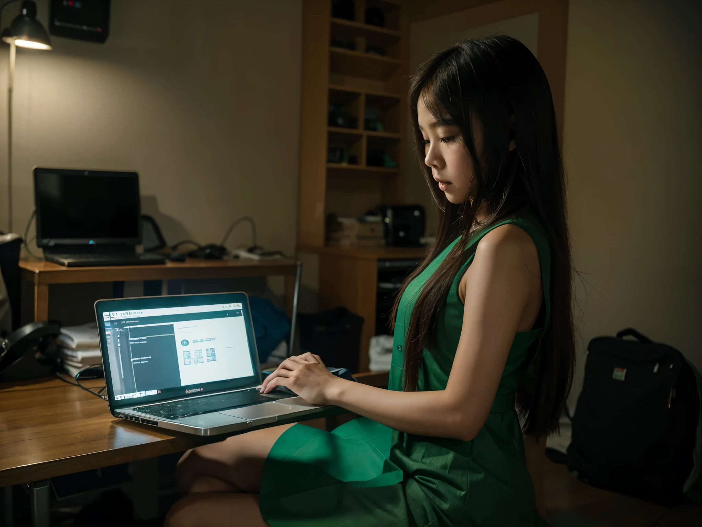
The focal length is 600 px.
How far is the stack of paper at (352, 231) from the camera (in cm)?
366.8
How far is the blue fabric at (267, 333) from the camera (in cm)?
269.5
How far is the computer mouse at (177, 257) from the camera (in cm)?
252.0
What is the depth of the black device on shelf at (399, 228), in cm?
373.0
